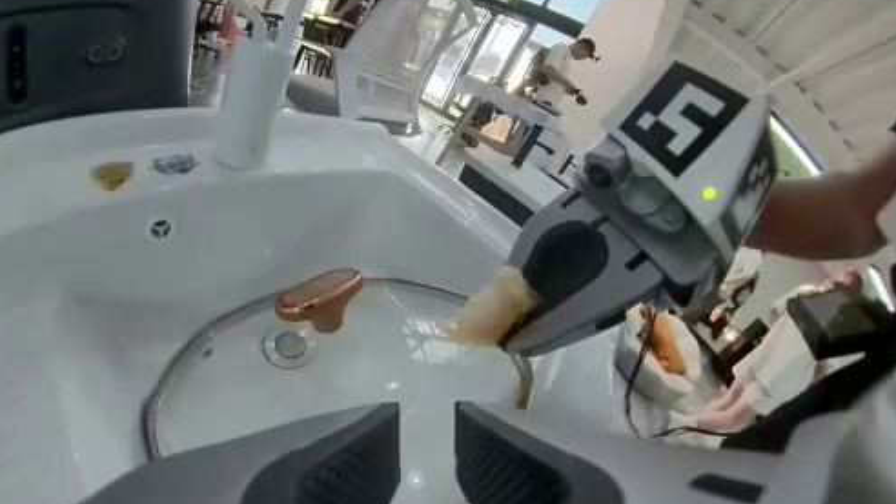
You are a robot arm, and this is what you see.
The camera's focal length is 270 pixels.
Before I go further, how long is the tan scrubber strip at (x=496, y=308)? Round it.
The object referred to as the tan scrubber strip at (x=496, y=308) is roughly 0.05 meters long.

